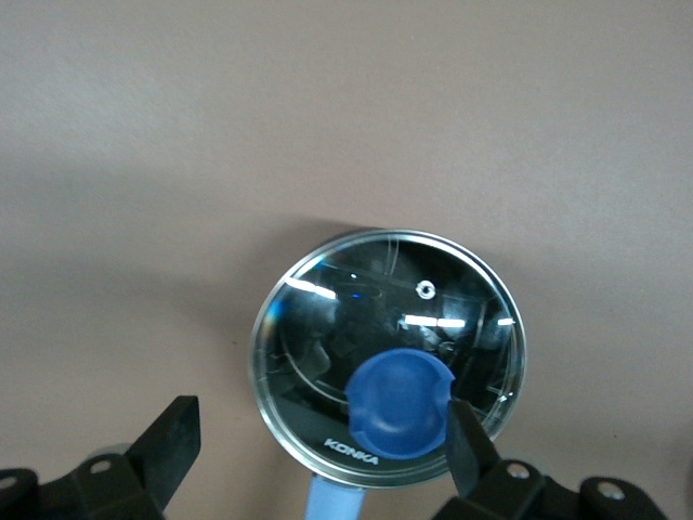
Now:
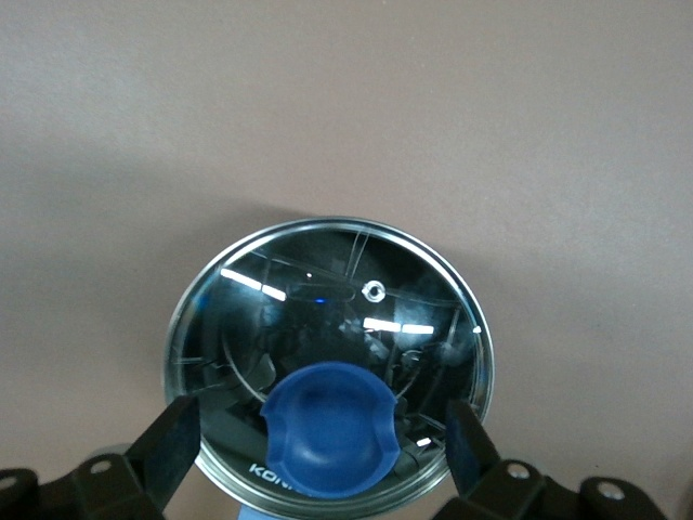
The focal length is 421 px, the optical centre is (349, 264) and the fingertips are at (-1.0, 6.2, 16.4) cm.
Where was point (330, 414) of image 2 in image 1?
[399, 391]
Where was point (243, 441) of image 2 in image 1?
[307, 420]
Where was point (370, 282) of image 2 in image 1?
[422, 282]
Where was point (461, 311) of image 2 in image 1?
[493, 305]
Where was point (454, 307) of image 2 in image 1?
[482, 301]
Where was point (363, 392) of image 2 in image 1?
[426, 372]
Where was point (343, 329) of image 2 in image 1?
[401, 322]
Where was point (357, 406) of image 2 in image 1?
[422, 384]
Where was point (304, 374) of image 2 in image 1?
[379, 359]
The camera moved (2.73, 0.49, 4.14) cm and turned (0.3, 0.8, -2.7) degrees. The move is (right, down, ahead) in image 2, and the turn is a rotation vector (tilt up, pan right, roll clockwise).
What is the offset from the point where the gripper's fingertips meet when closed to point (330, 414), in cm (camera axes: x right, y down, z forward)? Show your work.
Match in image 1: (399, 391)
Lens distortion: small
With the camera's turn undone = (399, 391) rotated by (-0.3, -0.8, 2.7) degrees = (387, 395)
Shift in x = 387 - 330 = 57 px
Pixels from centre = 387 - 349 = 38 px
Depth = (focal length * move right - pixels from centre * move ahead) / shift = (421 * 2.73 - 38 * 4.14) / 57 = (1149.33 - 157.32) / 57 = 992.01 / 57 = 17.4 cm
Right of the camera = (x - centre x) * depth / focal length = (330 - 349) * 17.4 / 421 = -0.8 cm
Down from the camera = (y - centre y) * depth / focal length = (414 - 264) * 17.4 / 421 = 6.2 cm
From the fingertips = (right, down, depth) - fingertips = (-0.8, 6.2, 17.4) - (-1.0, 6.2, 16.4) = (0.2, 0.0, 1.0) cm
Between the fingers? maybe
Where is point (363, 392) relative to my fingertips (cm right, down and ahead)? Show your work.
Match in image 1: (426, 372)
Lens distortion: small
With the camera's turn undone = (426, 372) rotated by (-0.3, -0.8, 2.7) degrees = (415, 377)
Shift in x = 415 - 363 = 52 px
Pixels from centre = 415 - 349 = 66 px
Depth = (focal length * move right - pixels from centre * move ahead) / shift = (421 * 2.73 - 66 * 4.14) / 52 = (1149.33 - 273.24) / 52 = 876.09 / 52 = 16.8 cm
Right of the camera = (x - centre x) * depth / focal length = (363 - 349) * 16.8 / 421 = 0.6 cm
Down from the camera = (y - centre y) * depth / focal length = (392 - 264) * 16.8 / 421 = 5.1 cm
From the fingertips = (right, down, depth) - fingertips = (0.6, 5.1, 16.8) - (-1.0, 6.2, 16.4) = (1.6, -1.1, 0.4) cm
Between the fingers? maybe
